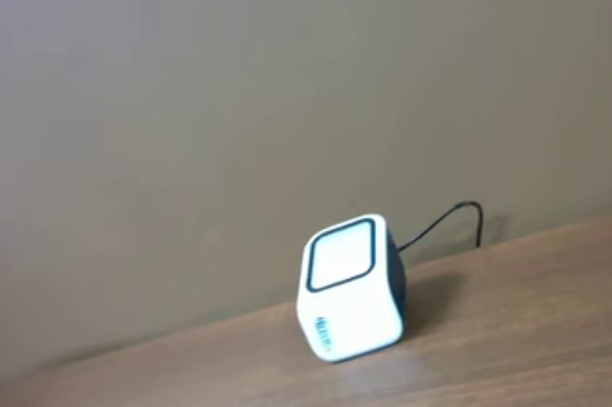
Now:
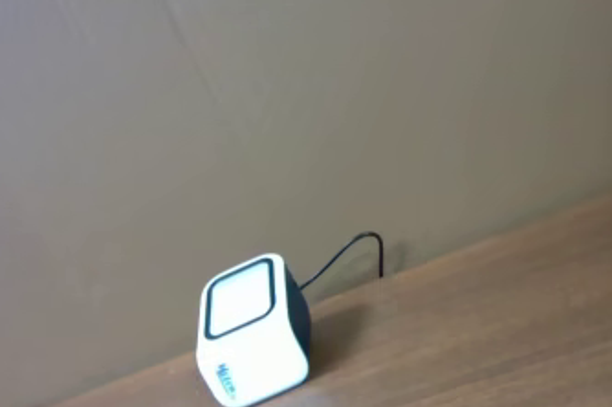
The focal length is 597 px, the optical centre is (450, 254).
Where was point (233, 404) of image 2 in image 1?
[328, 356]
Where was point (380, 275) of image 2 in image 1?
[477, 245]
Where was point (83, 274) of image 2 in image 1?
[198, 218]
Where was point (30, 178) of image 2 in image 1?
[159, 125]
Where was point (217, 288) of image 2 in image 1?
[320, 243]
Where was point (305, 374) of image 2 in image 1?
[398, 336]
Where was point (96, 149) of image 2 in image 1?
[219, 101]
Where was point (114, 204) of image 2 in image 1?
[231, 155]
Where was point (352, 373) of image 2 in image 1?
[445, 339]
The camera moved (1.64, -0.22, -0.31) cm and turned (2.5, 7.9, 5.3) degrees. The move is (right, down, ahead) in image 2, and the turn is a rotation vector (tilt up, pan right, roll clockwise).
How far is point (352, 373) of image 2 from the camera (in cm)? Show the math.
Match in image 1: (445, 339)
Lens distortion: small
Corrected for the turn = (445, 339) rotated by (-2.5, -7.9, -5.3) degrees = (371, 371)
Disparity in x = 371 - 352 = 19 px
Pixels from centre = 371 - 450 = -79 px
Depth = (focal length * move right - pixels from centre * move ahead) / disparity = (597 * 1.64 - (-79) * (-0.31)) / 19 = (979.08 - 24.49) / 19 = 954.59 / 19 = 50.2 cm
